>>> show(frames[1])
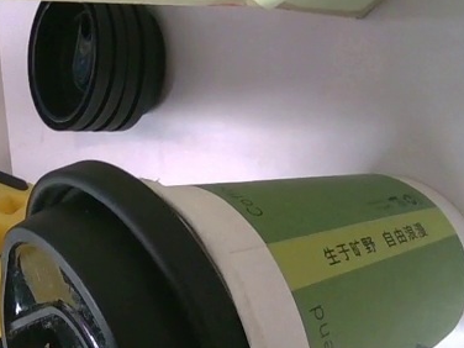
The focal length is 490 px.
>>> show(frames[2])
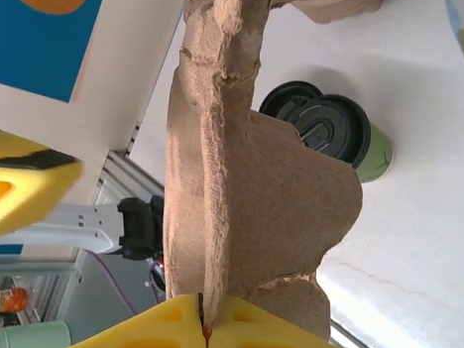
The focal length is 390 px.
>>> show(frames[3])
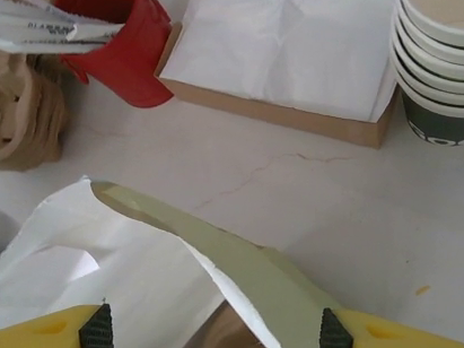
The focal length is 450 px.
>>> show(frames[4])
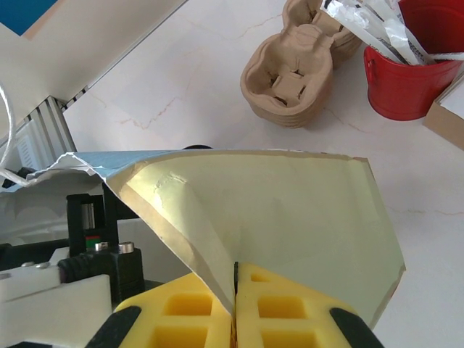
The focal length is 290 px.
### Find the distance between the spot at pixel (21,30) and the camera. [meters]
0.559 meters

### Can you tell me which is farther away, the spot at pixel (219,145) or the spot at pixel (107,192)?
The spot at pixel (219,145)

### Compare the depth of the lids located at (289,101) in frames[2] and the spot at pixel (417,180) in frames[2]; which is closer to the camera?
The spot at pixel (417,180) in frames[2]

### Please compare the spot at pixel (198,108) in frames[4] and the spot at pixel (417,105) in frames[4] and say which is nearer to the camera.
The spot at pixel (417,105) in frames[4]

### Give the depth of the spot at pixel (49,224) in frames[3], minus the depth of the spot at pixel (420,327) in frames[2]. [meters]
-0.251 meters

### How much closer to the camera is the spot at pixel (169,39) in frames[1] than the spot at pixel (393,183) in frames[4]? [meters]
0.062 meters

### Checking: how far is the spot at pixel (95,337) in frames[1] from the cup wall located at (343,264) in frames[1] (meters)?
0.063 meters

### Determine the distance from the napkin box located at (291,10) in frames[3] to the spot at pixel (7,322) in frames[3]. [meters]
0.329 meters

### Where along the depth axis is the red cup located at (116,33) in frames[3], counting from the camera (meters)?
0.368 meters

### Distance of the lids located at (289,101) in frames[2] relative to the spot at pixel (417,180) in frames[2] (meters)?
0.178 meters

